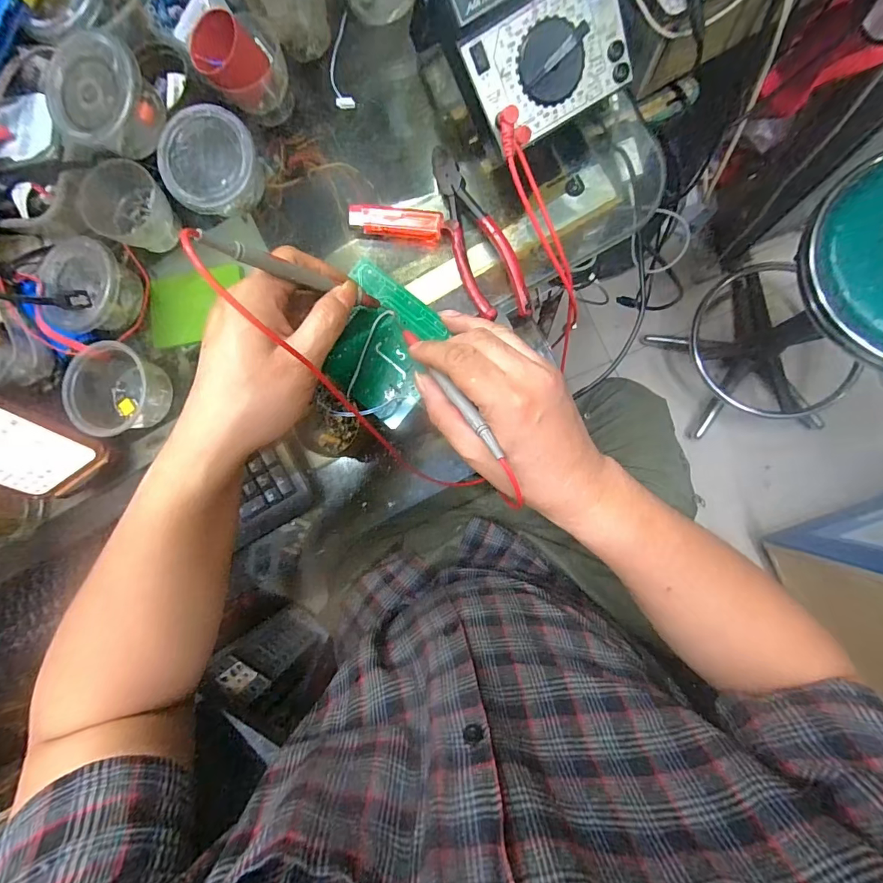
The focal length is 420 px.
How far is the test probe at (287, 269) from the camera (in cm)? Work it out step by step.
Edge pixels: (197, 236), (378, 306)
Actual span parallel to the image plane ≈ 12.4 cm
Span in pixels = √((378 - 197)² + (306 - 236)²) = 194 px
Distance from the camera = focal length × actual span / span in pixels = 420 × 12.4 / 194 = 26.8 cm
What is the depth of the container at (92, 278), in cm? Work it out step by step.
Edge pixels: (41, 286), (142, 286)
Actual span parallel to the image plane ≈ 8.8 cm
Span in pixels = 142 - 41 = 101 px
Distance from the camera = focal length × actual span / span in pixels = 420 × 8.8 / 101 = 36.6 cm
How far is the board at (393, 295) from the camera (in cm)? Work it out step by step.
Edge pixels: (353, 267), (446, 340)
Actual span parallel to the image plane ≈ 9.5 cm
Span in pixels = √((446 - 353)² + (340 - 267)²) = 118 px
Distance from the camera = focal length × actual span / span in pixels = 420 × 9.5 / 118 = 33.8 cm
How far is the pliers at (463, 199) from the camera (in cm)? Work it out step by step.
Edge pixels: (438, 146), (494, 317)
Actual span parallel to the image plane ≈ 14.5 cm
Span in pixels = √((494 - 438)² + (317 - 146)²) = 180 px
Distance from the camera = focal length × actual span / span in pixels = 420 × 14.5 / 180 = 33.8 cm
